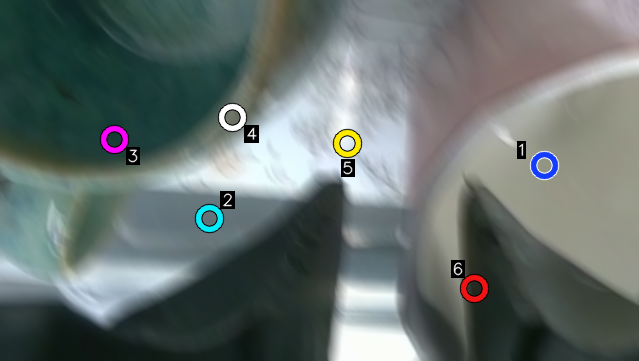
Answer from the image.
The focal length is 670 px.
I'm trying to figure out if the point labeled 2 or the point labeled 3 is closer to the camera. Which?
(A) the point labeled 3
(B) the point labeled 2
A
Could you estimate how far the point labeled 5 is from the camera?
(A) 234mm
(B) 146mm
A
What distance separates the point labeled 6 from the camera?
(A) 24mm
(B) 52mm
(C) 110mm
C
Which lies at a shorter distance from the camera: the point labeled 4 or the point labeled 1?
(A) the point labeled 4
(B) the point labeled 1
A
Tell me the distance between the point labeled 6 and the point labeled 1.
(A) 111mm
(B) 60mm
A
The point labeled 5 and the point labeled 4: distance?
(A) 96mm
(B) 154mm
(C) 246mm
A
